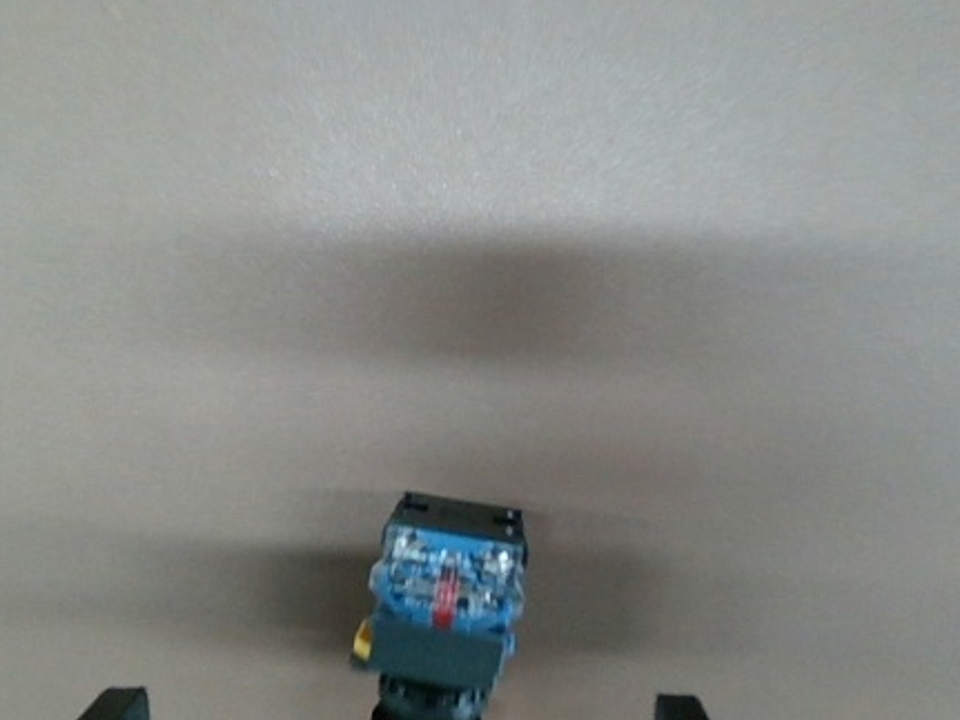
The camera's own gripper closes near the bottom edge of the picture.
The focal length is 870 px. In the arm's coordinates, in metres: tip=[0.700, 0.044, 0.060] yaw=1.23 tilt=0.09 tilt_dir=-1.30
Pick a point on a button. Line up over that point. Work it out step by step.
Button: pixel (439, 678)
Spot straight below the gripper: (430, 631)
Offset right in the image ≈ 0.002 m
Offset up in the image ≈ -0.012 m
Image right, in the arm's axes = (cos(yaw), sin(yaw)) = (cos(1.23), sin(1.23)) = (0.334, 0.942)
Image up, in the arm's axes = (-sin(yaw), cos(yaw)) = (-0.942, 0.334)
Move = offset right × image right + offset up × image up = 0.002 × (0.334, 0.942) + (-0.012) × (-0.942, 0.334) = (0.012, -0.002) m
New position = tip + move = (0.700, 0.044) + (0.012, -0.002) = (0.712, 0.042) m
Length of the move = √(0.012² + (-0.002)²) = 0.012 m
Lined up before the move (within 0.02 m)? 0.012 < 0.02, so yes
